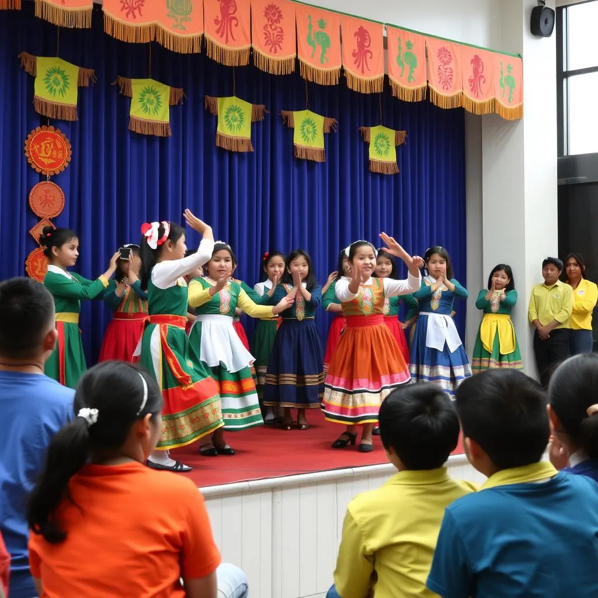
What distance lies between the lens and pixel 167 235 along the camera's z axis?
3.64m

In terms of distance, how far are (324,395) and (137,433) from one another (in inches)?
115

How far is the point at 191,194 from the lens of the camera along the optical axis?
18.5 feet

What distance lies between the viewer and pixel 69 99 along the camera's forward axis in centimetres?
497

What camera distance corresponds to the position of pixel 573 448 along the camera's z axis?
1615 millimetres

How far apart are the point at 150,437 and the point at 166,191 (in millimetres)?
4213

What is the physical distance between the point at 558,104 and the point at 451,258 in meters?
1.76

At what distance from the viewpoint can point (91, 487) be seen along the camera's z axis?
4.47 ft

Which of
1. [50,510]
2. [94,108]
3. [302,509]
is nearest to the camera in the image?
[50,510]

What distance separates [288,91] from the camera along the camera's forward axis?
20.2ft

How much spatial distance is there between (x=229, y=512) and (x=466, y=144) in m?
5.15

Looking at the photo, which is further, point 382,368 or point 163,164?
point 163,164

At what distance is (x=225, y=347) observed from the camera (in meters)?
4.23

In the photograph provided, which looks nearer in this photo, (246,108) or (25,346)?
(25,346)

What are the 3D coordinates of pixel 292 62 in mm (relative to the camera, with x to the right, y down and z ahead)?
(-42, -1610, 5254)

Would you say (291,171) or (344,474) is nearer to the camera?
(344,474)

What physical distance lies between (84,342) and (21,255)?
71 cm

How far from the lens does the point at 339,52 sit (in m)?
5.50

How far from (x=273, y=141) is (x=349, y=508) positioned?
4.88m

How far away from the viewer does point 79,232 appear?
16.8 feet

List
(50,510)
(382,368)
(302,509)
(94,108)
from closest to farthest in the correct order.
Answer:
1. (50,510)
2. (302,509)
3. (382,368)
4. (94,108)

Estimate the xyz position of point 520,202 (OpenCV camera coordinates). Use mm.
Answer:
(1952, -846, 6809)

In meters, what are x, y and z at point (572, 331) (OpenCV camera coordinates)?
(2.33, 0.28, 6.61)
